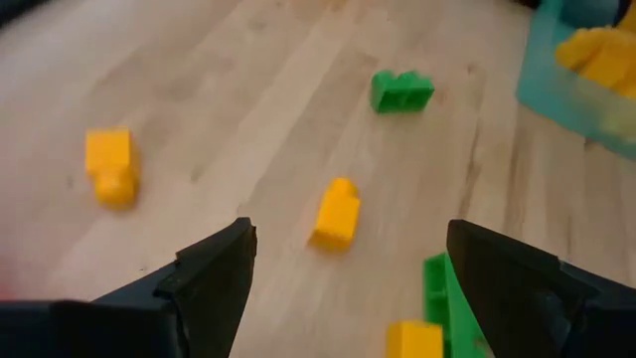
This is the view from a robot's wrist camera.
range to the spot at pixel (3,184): 25.6 centimetres
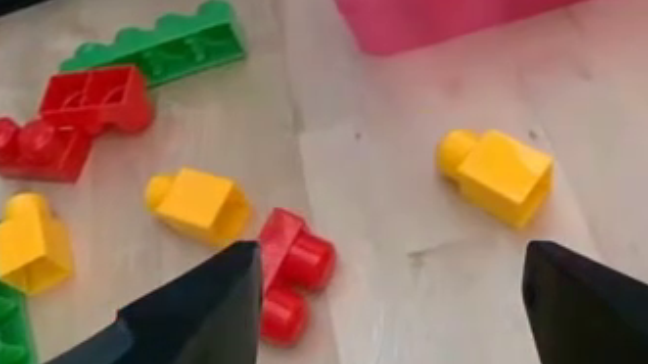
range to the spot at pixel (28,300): 39.0 centimetres
